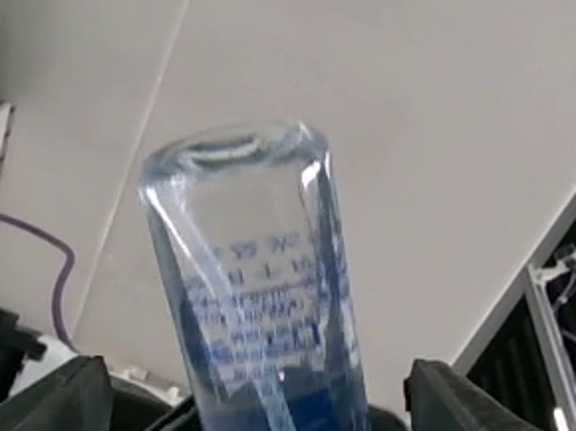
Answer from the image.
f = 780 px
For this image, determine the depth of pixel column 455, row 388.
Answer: approx. 11.9 cm
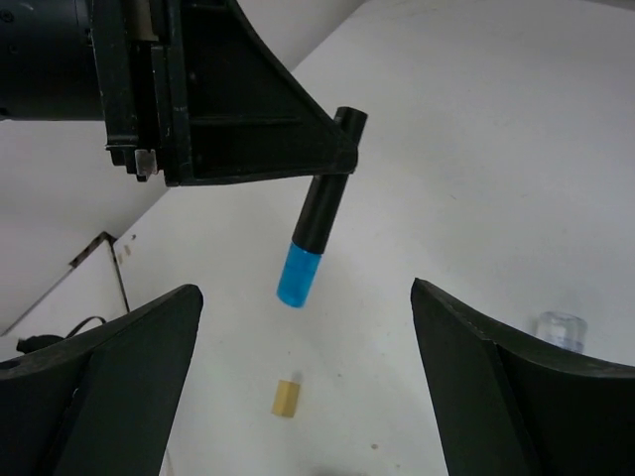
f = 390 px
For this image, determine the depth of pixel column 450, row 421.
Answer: approx. 10.8 cm
